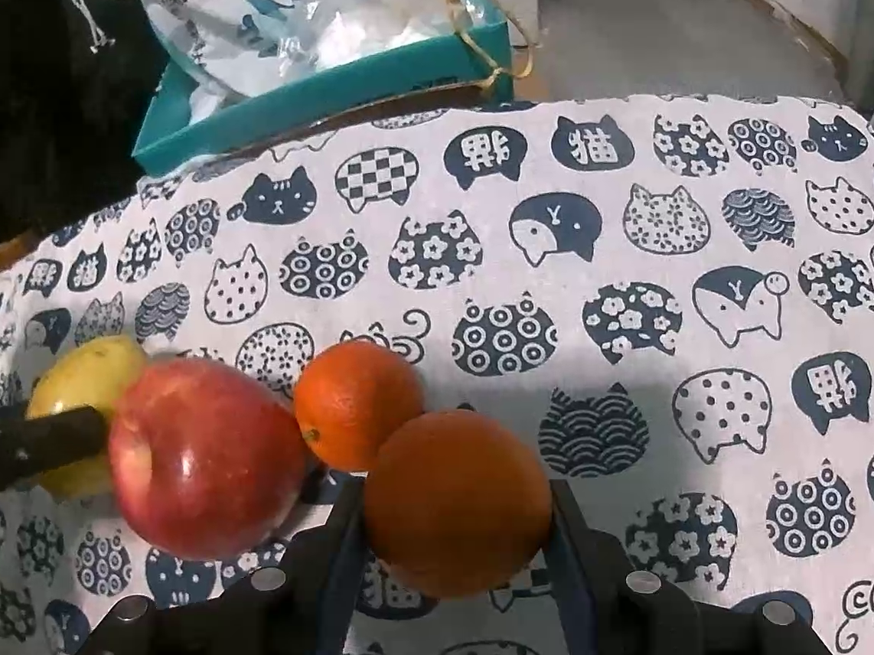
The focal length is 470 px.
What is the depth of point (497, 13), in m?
0.308
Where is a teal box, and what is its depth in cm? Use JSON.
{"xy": [167, 139], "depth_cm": 31.9}
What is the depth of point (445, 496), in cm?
9.2
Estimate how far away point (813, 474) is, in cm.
13.8
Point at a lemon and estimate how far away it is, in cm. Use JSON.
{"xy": [94, 374], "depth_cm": 14.5}
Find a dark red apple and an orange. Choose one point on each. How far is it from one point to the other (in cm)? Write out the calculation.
Dark red apple: pixel (209, 461), depth: about 12.1 cm
Orange: pixel (456, 495), depth: about 9.2 cm
Gap across the image: about 7.1 cm
Depth gap = 12.1 - 9.2 = 2.9 cm
Distance = sqrt(gap across the image^2 + depth gap^2) = sqrt(7.1^2 + 2.9^2) = 7.7 cm
